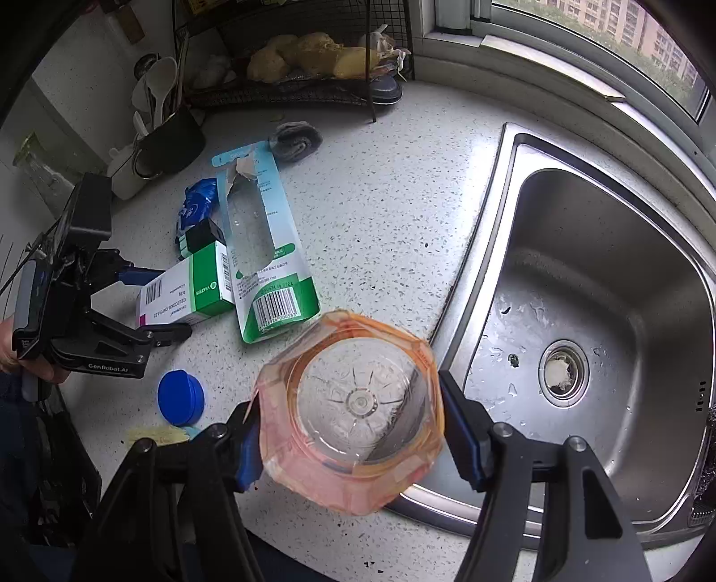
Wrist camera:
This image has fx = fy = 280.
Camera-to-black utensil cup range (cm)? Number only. 26.3
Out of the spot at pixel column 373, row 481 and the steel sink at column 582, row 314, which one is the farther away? steel sink at column 582, row 314
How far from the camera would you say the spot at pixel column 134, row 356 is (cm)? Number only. 14.5
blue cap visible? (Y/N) Y.
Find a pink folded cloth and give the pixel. Not in frame.
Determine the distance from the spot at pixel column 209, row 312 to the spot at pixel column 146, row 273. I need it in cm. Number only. 9.4
